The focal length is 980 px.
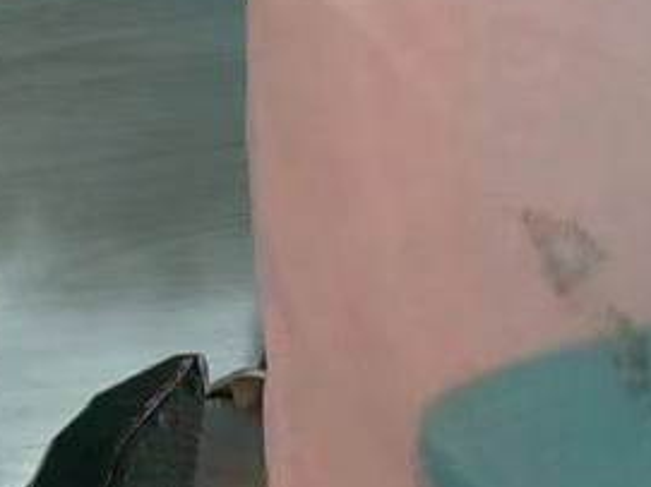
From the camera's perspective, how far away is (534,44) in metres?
0.11

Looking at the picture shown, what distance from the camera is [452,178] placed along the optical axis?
0.373ft

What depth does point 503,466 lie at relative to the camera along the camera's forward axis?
0.11 m

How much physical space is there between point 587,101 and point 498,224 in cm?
1.8

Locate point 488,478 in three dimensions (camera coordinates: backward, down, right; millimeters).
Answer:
(-113, 28, 19)

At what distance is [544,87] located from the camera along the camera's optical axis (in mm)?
106

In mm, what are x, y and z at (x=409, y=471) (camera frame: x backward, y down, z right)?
(-116, 27, 10)

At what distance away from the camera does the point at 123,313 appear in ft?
2.06

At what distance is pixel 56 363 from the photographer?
63.0cm

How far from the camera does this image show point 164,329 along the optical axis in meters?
0.62

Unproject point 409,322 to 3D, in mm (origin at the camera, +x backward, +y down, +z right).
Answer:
(-116, 9, 10)

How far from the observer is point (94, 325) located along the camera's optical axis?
2.064 ft

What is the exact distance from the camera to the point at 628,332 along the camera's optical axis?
112 mm

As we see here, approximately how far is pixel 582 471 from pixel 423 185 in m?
0.04
